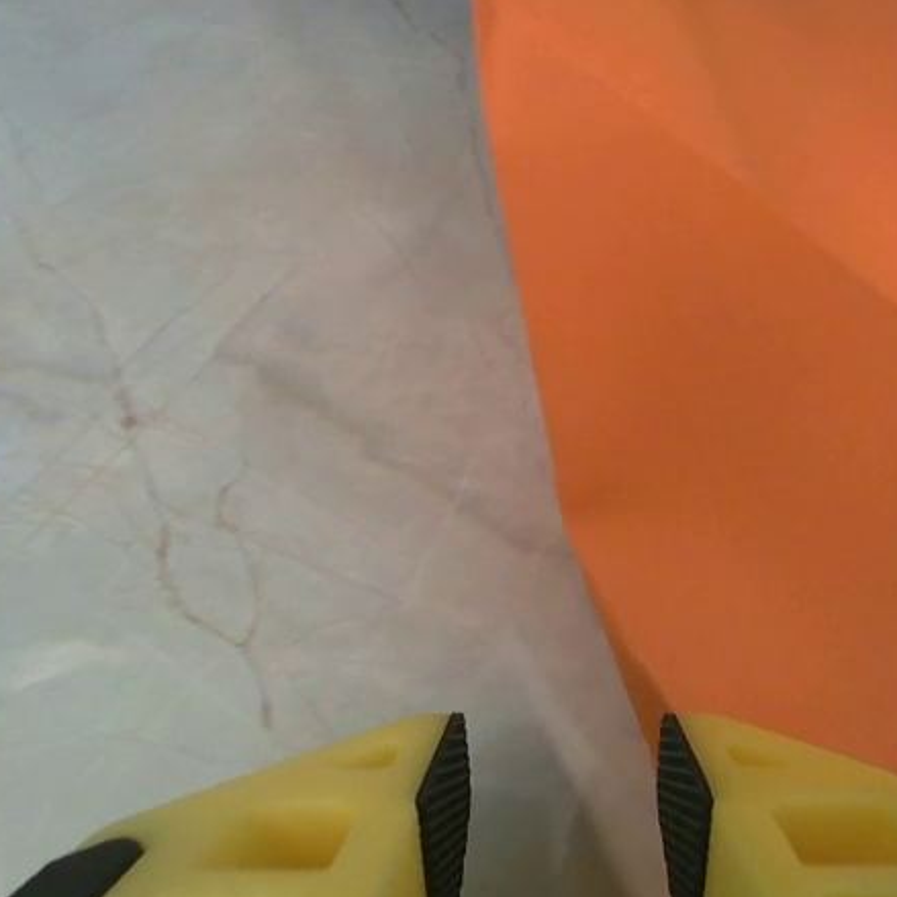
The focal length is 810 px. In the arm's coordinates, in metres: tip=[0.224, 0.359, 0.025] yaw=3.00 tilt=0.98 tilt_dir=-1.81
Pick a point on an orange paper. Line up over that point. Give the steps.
Orange paper: at (781, 225)
Where the gripper would land: (547, 774)
Offset right in the picture ≈ 0.036 m
Offset up in the picture ≈ 0.082 m
Picture right, in the arm's axes = (cos(yaw), sin(yaw)) = (cos(3.00), sin(3.00)) = (-0.990, 0.141)
Picture up, in the arm's axes = (-sin(yaw), cos(yaw)) = (-0.141, -0.990)
Move = offset right · picture right + offset up · picture up = 0.036 · (-0.990, 0.141) + 0.082 · (-0.141, -0.990) = (-0.047, -0.076) m
Target = tip + move = (0.224, 0.359) + (-0.047, -0.076) = (0.177, 0.283) m
Distance to move = √((-0.047)² + (-0.076)²) = 0.089 m
Lined up before moving (within 0.02 m)? 0.089 ≥ 0.02, so no
